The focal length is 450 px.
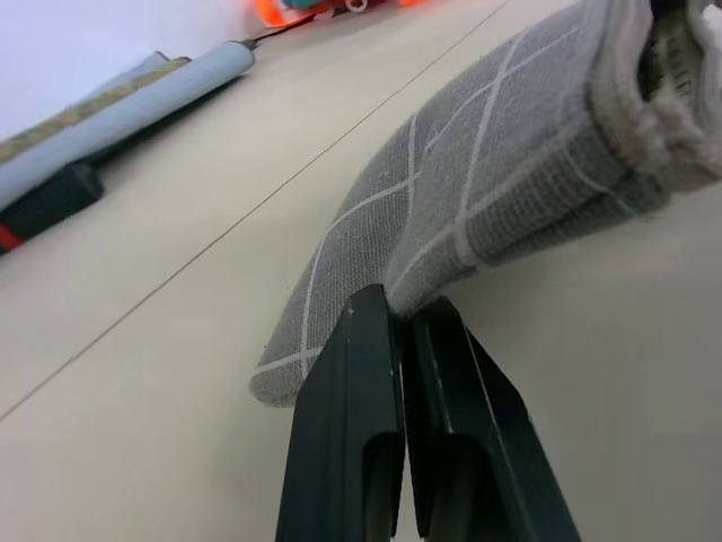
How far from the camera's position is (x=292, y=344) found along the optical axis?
0.368 feet

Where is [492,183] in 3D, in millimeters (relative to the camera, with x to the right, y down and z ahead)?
(19, -13, 64)

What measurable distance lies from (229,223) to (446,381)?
0.826 feet

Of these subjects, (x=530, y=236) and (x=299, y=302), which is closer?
(x=530, y=236)

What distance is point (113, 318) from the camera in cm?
25.2

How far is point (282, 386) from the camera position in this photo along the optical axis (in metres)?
0.112

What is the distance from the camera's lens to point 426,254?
74mm

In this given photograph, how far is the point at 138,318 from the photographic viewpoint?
24.8 centimetres

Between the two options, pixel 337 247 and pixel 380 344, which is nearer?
pixel 380 344

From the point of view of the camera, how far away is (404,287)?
0.078m

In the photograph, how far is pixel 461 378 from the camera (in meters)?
0.065

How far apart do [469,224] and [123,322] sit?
0.241m

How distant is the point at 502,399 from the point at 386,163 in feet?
0.286

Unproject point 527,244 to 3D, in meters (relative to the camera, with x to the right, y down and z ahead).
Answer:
(0.025, -0.004, 0.067)

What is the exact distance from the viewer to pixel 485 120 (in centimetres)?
8.2

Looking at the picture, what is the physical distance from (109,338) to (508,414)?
241 mm

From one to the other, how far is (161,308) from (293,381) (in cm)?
17.2

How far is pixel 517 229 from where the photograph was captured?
2.54 inches

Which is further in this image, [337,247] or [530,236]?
[337,247]

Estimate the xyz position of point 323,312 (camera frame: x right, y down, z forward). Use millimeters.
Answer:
(-9, 10, 114)
